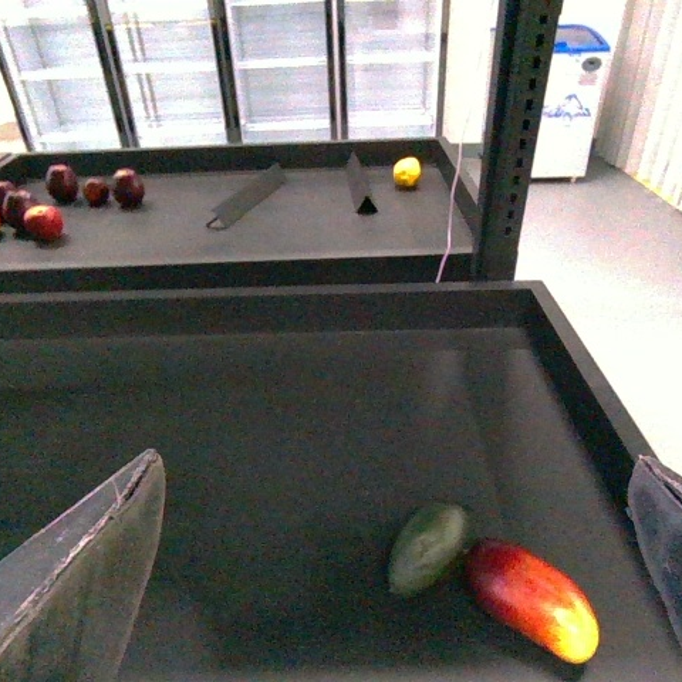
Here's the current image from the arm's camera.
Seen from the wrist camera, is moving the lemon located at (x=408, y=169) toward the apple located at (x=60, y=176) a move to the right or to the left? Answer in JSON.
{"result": "left"}
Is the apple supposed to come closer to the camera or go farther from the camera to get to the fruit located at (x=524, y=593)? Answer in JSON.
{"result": "closer"}
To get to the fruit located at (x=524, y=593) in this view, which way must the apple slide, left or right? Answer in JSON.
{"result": "right"}
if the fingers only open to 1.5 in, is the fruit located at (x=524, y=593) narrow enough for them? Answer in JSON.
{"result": false}
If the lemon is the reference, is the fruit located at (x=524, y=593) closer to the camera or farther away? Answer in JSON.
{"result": "closer"}
